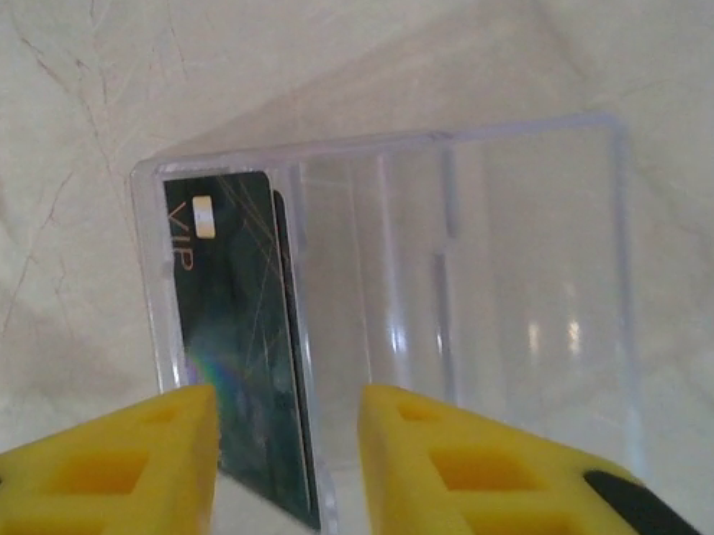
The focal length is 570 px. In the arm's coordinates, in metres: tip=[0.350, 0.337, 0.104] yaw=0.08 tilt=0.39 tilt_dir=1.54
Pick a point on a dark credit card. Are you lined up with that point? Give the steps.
Dark credit card: pixel (232, 262)
Going straight down, the gripper lands at: (278, 339)
Gap right in the picture ≈ -0.011 m
Gap up in the picture ≈ 0.016 m
Picture right, in the arm's axes = (cos(yaw), sin(yaw)) = (cos(0.08), sin(0.08)) = (0.997, 0.080)
Picture up, in the arm's axes = (-sin(yaw), cos(yaw)) = (-0.080, 0.997)
Move = gap right × picture right + gap up × picture up = -0.011 × (0.997, 0.080) + 0.016 × (-0.080, 0.997) = (-0.012, 0.015) m
New position = tip + move = (0.350, 0.337) + (-0.012, 0.015) = (0.338, 0.352) m
Length of the move = √((-0.012)² + 0.015²) = 0.019 m
Lined up (within 0.02 m)? 0.019 < 0.02, so yes
